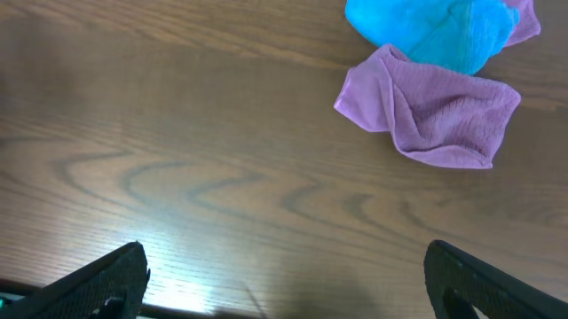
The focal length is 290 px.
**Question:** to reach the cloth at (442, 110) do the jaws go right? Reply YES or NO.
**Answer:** YES

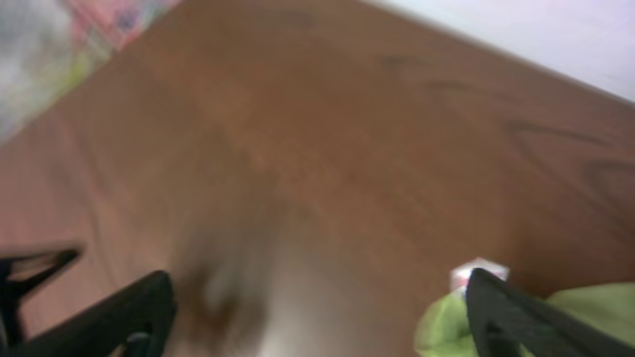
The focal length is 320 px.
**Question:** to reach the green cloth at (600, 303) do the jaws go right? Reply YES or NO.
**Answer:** YES

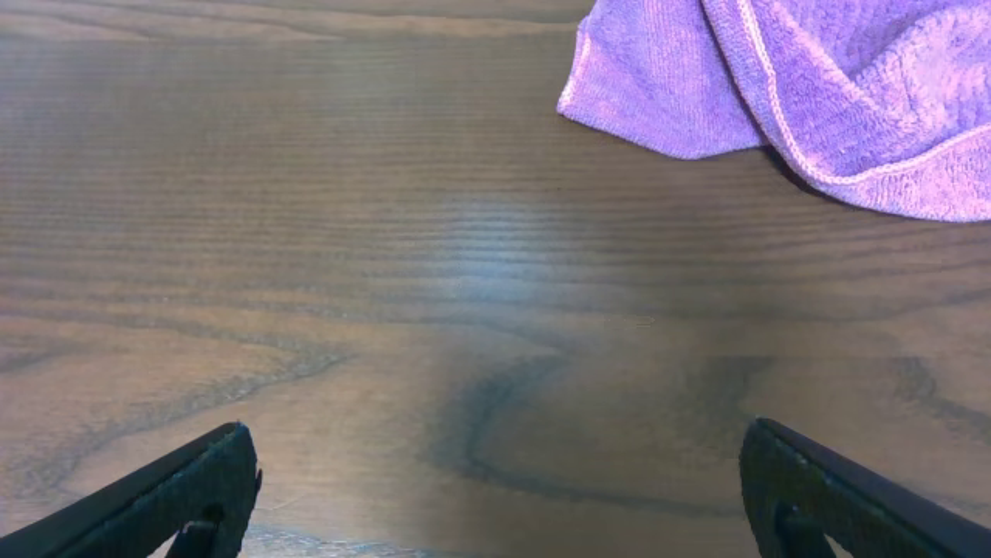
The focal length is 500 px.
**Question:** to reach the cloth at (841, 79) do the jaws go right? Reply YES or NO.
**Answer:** YES

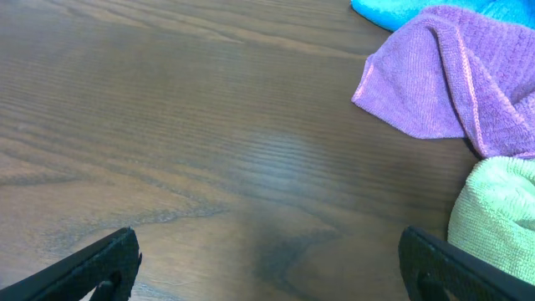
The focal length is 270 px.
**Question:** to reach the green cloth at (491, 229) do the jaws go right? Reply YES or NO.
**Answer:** YES

